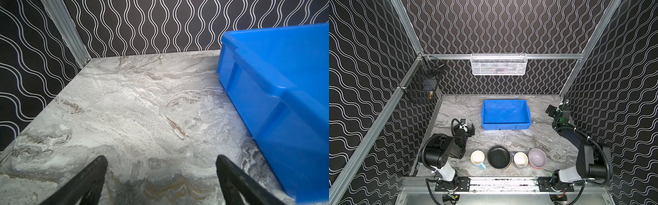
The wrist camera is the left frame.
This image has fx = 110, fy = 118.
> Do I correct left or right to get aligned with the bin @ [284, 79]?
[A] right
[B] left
A
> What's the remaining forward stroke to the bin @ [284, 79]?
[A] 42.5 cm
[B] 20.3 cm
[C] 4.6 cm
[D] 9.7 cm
C
